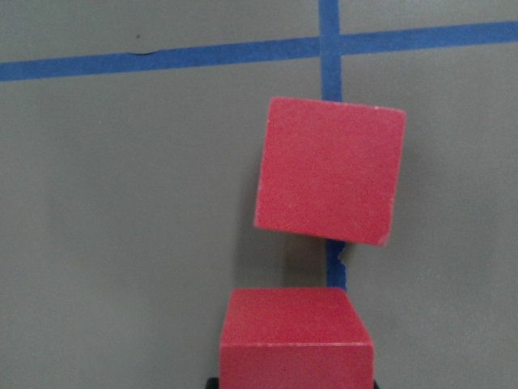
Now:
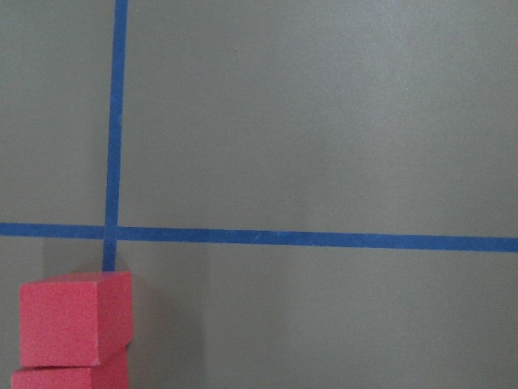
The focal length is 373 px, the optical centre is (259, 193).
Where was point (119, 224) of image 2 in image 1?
[342, 32]
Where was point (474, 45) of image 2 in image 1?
out of view
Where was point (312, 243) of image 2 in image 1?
out of view
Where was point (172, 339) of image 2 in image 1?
[441, 194]
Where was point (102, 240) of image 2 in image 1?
[318, 57]
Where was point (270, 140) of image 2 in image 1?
out of view
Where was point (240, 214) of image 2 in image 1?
out of view
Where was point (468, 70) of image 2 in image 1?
out of view
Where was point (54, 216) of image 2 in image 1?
[240, 31]
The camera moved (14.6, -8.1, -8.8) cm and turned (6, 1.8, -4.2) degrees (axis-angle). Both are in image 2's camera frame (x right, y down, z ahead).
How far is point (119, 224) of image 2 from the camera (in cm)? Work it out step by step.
In image 1: (342, 32)
Lens distortion: small
Without the rotation = (342, 32) rotated by (-6, -1.8, 4.2) degrees = (337, 83)
Parallax in x = 337 − 119 = 218 px
Pixels from centre = 337 − 259 = 78 px
Depth = (focal length × move right − pixels from centre × move ahead) ÷ parallax = (373 × 14.6 − 78 × (-8.8)) ÷ 218 = (5445.8 − (-686.4)) ÷ 218 = 6132.2 ÷ 218 = 28.1 cm
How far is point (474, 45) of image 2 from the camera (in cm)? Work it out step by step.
In image 1: out of view, so can't triangulate
Depth by eye ≈ 27.1 cm
